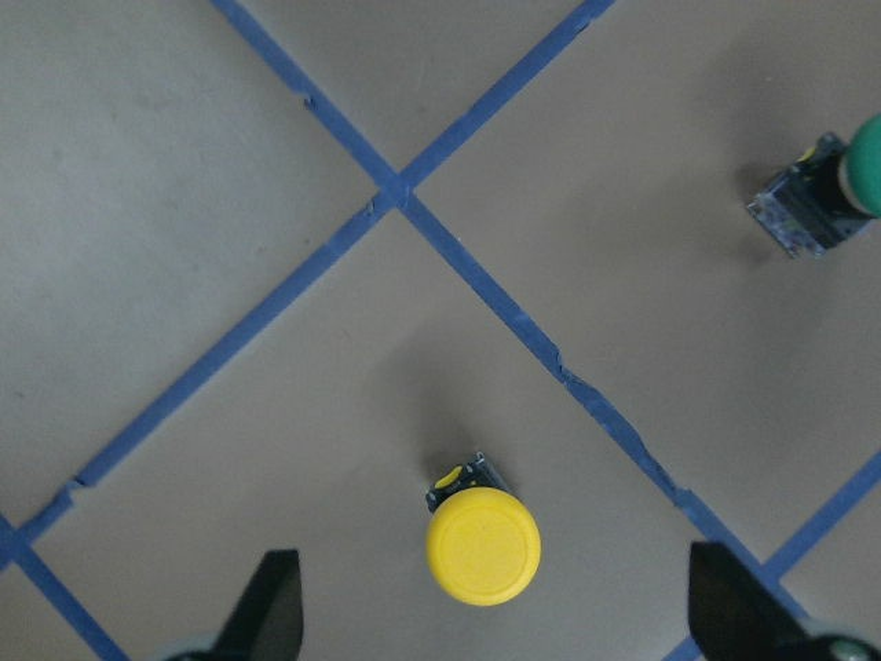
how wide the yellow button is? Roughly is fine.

About 4 centimetres across.

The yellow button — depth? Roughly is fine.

24 centimetres.

